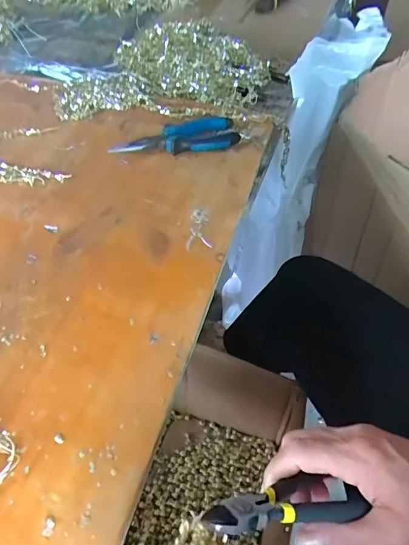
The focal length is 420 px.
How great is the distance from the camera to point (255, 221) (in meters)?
0.77

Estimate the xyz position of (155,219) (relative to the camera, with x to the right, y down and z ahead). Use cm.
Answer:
(-5.1, -5.5, 43.6)

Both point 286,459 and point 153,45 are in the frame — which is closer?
point 286,459

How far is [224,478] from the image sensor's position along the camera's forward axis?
80.4 cm

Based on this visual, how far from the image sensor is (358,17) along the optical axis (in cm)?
72.0

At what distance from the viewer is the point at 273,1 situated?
0.73 m

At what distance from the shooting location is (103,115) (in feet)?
1.80

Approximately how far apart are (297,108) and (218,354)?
387mm

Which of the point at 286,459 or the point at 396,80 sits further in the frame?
the point at 396,80

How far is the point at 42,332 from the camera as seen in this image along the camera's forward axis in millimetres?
357

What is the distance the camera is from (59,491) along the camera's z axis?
11.15 inches

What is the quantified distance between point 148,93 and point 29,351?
384 mm

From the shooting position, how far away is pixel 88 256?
407 mm

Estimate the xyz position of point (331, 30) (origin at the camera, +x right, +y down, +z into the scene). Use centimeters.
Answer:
(24.1, -45.9, 79.7)

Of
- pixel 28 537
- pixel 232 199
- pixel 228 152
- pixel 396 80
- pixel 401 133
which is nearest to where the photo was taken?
pixel 28 537

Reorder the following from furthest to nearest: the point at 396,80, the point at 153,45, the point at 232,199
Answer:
the point at 396,80 → the point at 153,45 → the point at 232,199

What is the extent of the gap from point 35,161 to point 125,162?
110 millimetres

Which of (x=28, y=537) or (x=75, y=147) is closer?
(x=28, y=537)

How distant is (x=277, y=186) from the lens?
0.71 m

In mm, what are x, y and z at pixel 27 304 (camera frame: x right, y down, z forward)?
(-158, 28, 375)

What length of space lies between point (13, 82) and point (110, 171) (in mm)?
250

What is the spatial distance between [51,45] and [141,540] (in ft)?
2.83

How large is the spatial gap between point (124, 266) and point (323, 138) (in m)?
0.47
